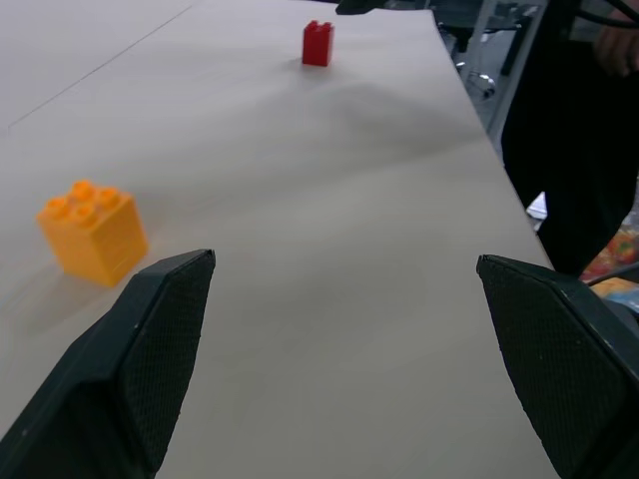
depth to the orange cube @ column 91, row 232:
17.2 cm
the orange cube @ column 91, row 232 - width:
4.6 cm
